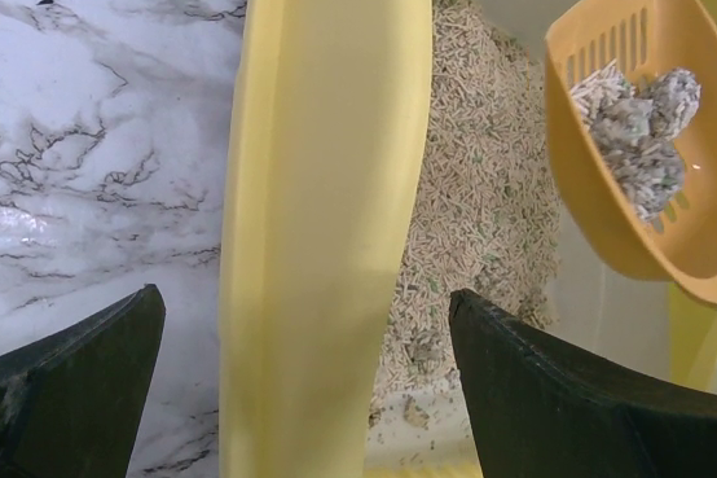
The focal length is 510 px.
<question>Suppose the image is cut down the middle and the two halves trade places. Would the beige litter then sit in the right-hand half?</question>
<answer>No.</answer>
<question>In the camera image, does the beige litter fail to be on the gripper's left?</question>
<answer>Yes.</answer>
